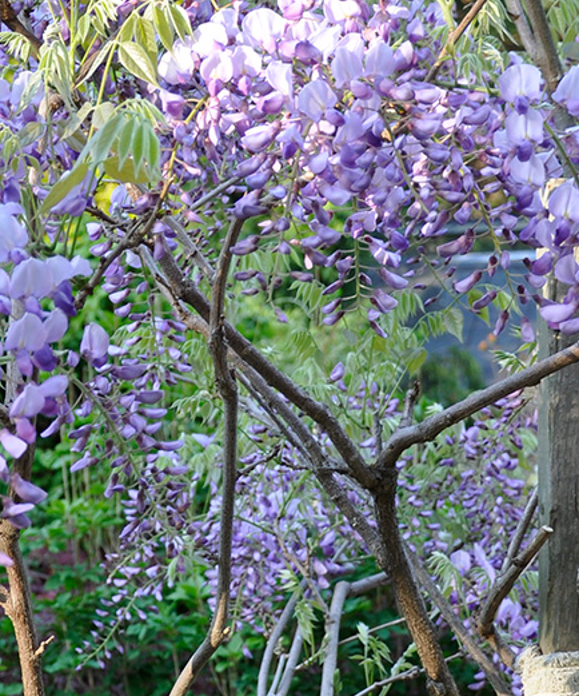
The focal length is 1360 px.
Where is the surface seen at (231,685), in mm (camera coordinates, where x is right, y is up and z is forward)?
(-130, -751, 3021)

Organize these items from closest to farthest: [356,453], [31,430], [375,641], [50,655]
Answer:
[31,430] → [356,453] → [375,641] → [50,655]

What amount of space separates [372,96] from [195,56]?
149 mm

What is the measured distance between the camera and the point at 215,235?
152 centimetres

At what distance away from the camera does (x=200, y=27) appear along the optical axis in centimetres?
112

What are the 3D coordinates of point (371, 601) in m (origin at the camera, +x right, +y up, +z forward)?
(0.20, -0.62, 3.34)

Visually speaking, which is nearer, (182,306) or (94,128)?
(94,128)

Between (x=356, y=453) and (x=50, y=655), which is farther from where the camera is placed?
(x=50, y=655)

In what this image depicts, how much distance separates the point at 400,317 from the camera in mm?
2083

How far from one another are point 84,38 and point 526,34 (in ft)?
2.45

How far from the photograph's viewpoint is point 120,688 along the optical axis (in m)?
3.06

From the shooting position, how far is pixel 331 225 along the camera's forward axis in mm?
1241

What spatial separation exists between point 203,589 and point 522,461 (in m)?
0.72

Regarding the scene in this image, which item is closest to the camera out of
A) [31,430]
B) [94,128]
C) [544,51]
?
[31,430]

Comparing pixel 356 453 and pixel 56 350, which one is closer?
pixel 56 350

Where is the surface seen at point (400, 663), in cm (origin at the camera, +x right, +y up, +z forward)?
(16, -47, 205)

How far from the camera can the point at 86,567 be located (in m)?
3.17

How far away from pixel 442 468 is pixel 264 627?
544 mm

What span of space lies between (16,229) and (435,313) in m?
0.84

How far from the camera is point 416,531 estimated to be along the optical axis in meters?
2.39

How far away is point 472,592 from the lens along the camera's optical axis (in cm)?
245

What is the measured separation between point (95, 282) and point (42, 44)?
0.32 m

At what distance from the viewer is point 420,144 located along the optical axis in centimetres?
113
